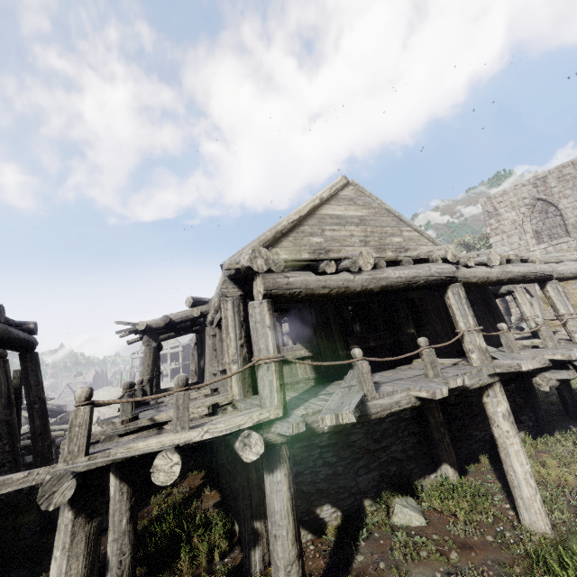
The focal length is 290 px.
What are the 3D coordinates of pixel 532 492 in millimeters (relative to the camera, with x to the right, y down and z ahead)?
(4382, 3669, 5184)

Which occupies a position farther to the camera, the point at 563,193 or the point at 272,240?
the point at 563,193

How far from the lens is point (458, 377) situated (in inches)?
197

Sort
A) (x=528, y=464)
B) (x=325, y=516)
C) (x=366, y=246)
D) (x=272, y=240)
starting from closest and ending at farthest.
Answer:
(x=528, y=464) < (x=325, y=516) < (x=272, y=240) < (x=366, y=246)

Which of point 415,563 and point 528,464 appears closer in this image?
point 415,563

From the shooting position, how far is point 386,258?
6242 millimetres

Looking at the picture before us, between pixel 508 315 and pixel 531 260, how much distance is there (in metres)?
14.9

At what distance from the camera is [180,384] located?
381cm

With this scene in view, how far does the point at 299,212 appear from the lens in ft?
27.7

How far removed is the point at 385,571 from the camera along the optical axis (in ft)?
15.7

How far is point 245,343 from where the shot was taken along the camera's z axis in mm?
6320

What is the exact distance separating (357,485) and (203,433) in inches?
178

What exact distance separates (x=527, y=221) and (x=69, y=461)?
24074mm

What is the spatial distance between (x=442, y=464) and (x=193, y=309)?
349 inches

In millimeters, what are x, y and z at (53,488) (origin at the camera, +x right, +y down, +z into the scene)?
(-2348, 1997, 2885)

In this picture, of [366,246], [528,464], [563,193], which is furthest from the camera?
[563,193]

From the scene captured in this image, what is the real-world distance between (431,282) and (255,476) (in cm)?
527

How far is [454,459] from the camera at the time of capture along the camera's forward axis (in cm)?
708

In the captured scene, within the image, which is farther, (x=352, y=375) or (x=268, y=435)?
(x=352, y=375)

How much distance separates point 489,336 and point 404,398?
22.0 ft

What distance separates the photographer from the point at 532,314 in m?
10.9

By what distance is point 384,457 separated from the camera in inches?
267

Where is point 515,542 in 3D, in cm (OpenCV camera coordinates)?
(393, 440, 500)
